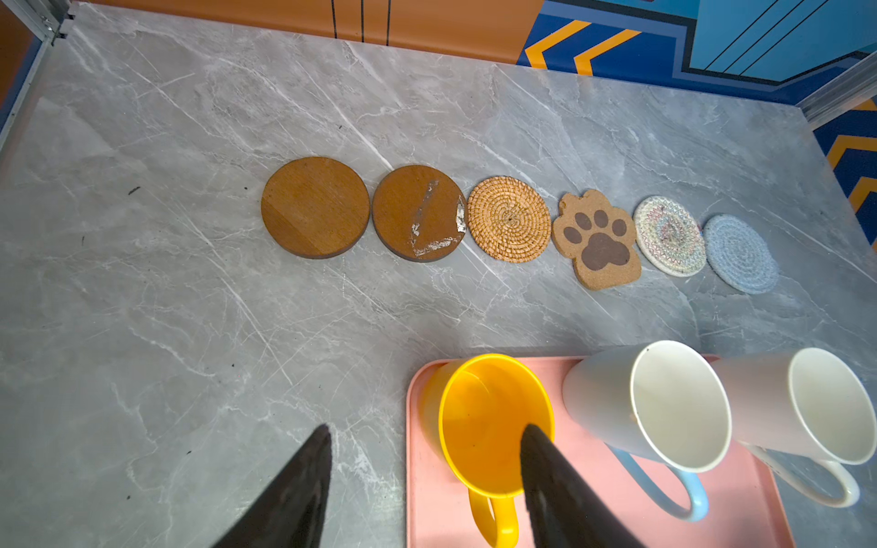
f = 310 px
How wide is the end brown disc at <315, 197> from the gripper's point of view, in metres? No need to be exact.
Close to 0.11 m.
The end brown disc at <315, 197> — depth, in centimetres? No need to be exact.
Roughly 33 cm from the viewpoint.
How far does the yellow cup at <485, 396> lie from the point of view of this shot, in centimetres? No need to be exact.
I'd say 29 cm.
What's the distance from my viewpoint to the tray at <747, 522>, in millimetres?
The depth is 310 mm.
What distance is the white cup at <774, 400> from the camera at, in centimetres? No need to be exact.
25 cm or so.
